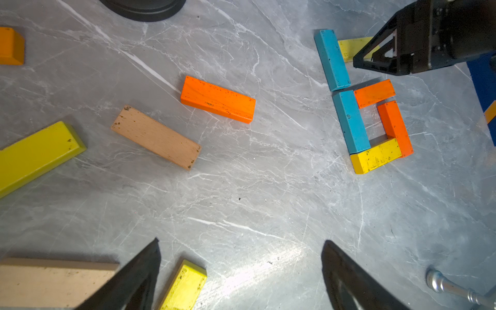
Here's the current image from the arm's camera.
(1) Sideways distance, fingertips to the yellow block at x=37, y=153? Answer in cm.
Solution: Left 18.6 cm.
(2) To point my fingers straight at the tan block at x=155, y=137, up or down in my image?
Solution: Up.
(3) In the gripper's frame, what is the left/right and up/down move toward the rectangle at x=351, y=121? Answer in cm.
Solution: Right 16.6 cm, up 0.9 cm.
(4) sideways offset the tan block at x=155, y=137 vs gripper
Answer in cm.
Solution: Left 9.2 cm.
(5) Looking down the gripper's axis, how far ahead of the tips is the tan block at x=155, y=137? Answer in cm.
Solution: Roughly 10.9 cm.
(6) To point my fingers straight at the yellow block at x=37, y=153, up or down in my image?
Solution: Up.
